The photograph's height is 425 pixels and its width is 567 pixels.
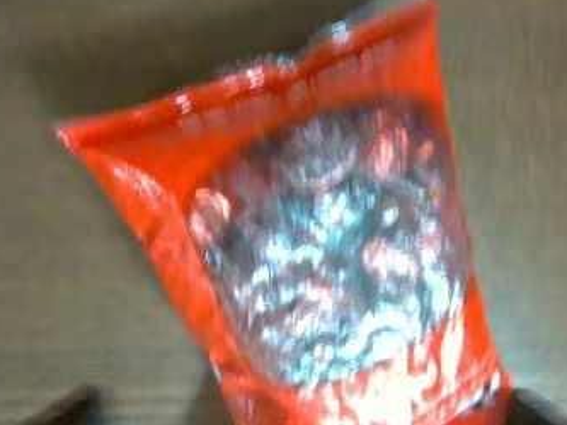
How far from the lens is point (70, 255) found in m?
0.17

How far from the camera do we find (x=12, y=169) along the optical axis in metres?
0.16

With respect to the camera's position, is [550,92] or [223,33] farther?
[550,92]

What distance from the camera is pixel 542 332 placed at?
22.8cm

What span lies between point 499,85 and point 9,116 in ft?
0.55

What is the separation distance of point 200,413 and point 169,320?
0.119 feet

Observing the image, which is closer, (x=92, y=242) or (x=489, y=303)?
(x=92, y=242)

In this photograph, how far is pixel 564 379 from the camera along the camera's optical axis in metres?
0.24

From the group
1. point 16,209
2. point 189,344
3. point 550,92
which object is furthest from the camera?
point 550,92

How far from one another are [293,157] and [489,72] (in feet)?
0.36

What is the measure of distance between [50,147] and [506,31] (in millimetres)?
163

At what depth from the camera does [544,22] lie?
0.672ft

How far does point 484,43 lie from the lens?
0.20 meters

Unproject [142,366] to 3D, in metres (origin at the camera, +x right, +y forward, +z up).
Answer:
(-0.047, 0.185, -0.051)

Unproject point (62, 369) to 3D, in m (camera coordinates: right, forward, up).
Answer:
(-0.070, 0.178, -0.050)

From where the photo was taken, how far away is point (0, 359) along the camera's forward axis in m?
0.17

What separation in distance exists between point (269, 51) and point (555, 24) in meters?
0.11

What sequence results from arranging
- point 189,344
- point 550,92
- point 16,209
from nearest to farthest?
point 16,209
point 189,344
point 550,92

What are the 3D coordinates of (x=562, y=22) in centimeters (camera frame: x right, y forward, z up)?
(10.7, 20.7, 7.3)

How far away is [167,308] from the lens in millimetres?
184

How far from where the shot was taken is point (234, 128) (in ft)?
0.44

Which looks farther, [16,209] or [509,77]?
[509,77]

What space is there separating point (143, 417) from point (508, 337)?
0.14 metres
